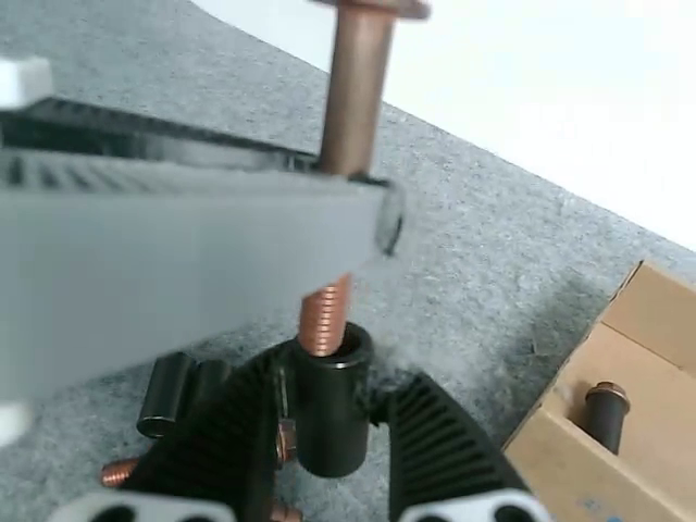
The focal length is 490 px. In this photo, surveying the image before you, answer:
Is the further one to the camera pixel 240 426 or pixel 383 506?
pixel 383 506

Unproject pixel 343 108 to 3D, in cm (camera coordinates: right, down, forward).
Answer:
(-0.3, -2.7, 8.5)

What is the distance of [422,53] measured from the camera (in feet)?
1.58

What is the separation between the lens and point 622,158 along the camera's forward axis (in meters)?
0.42

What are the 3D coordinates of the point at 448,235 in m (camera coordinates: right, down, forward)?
(0.065, -0.019, 0.360)

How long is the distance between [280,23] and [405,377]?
561 mm

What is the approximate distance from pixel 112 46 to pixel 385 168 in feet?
1.04

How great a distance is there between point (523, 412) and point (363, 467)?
9.1 centimetres

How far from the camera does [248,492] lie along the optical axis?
0.257 ft

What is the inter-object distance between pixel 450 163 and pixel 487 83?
85 millimetres

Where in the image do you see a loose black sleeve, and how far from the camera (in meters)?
(166, 396), 0.205 meters

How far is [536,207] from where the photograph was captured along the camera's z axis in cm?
41.9

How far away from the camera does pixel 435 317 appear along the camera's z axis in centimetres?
29.1

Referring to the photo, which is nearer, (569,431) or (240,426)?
(240,426)

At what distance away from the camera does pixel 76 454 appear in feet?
0.64

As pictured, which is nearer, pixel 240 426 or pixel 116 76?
pixel 240 426

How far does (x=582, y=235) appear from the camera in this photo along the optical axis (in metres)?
0.40

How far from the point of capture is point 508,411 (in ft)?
0.82
